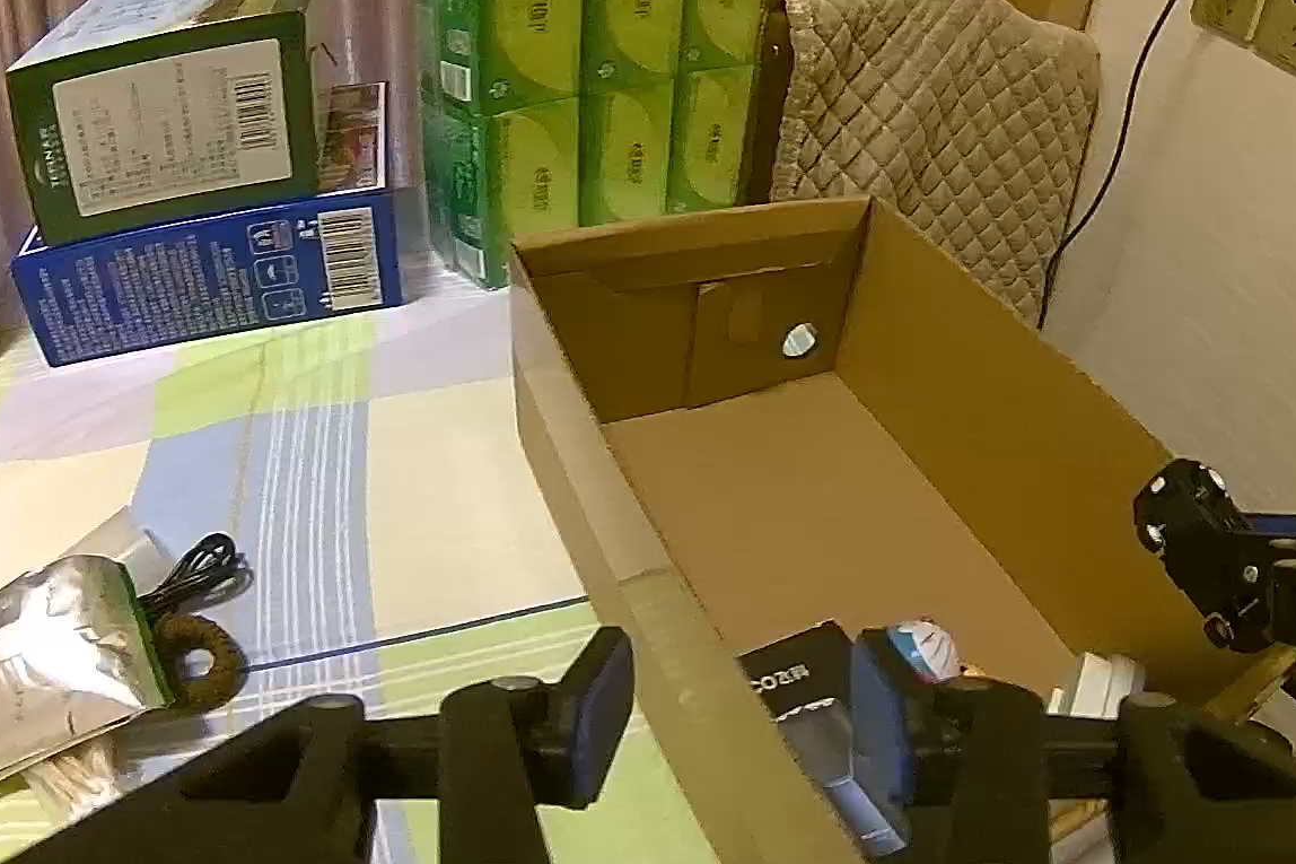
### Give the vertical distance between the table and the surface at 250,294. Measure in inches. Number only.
1.1

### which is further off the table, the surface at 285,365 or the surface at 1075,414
surface at 1075,414

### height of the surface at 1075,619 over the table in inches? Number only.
1.0

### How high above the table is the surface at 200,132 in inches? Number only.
5.8

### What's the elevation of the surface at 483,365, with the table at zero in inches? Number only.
0.0

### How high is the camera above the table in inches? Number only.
13.1

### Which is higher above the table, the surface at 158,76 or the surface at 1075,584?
surface at 158,76

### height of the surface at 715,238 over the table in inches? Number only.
4.6

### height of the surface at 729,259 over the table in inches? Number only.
4.0

